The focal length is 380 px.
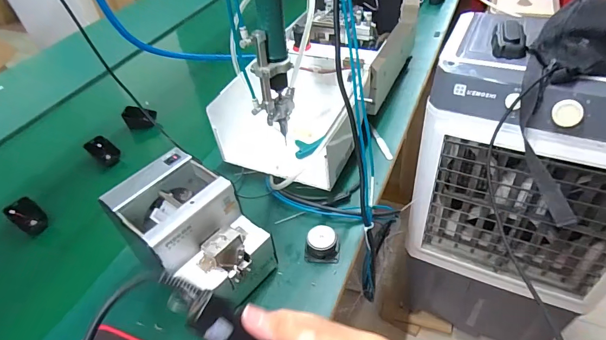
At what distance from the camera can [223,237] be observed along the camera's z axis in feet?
1.563

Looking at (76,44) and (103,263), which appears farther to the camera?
(76,44)

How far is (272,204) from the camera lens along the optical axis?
640 mm

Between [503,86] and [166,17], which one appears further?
[166,17]

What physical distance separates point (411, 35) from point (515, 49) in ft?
0.936

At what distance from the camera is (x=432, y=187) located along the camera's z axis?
30.70 inches

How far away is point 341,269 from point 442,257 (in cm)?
47.7

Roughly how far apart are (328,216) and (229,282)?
204mm

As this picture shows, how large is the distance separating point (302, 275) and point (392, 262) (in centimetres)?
89.4

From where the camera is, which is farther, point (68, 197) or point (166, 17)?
point (166, 17)

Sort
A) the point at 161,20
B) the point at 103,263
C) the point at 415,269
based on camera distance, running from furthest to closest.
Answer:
the point at 161,20 > the point at 415,269 > the point at 103,263

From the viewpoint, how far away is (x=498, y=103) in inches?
24.11

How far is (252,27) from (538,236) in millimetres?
710

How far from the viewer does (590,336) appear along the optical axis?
3.666 ft

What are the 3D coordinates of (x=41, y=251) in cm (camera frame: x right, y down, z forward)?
(-42.8, 13.4, 61.6)

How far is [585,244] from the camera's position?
0.732 metres

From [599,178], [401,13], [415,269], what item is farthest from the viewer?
[415,269]

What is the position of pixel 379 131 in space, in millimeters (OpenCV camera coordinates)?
(155, -77, 761)

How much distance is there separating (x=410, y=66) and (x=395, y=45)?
16.1cm

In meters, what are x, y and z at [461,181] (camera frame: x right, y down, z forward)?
(0.329, 0.024, 0.783)

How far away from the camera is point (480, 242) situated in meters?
0.867

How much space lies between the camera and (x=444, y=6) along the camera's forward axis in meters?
1.130

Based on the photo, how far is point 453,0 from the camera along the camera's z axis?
3.800 feet
